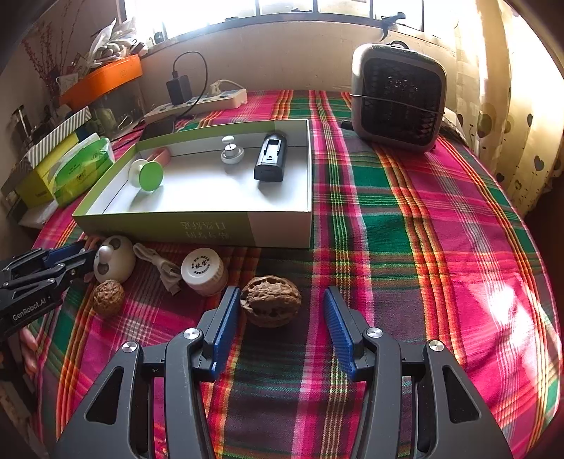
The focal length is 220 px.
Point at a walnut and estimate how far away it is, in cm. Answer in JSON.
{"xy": [271, 300], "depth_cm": 10.3}
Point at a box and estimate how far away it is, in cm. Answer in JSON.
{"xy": [204, 201], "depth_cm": 18.9}
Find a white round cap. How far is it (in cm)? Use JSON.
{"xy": [202, 270], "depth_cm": 12.3}
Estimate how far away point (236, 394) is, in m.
0.092
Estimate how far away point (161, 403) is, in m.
0.086
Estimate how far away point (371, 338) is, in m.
0.073
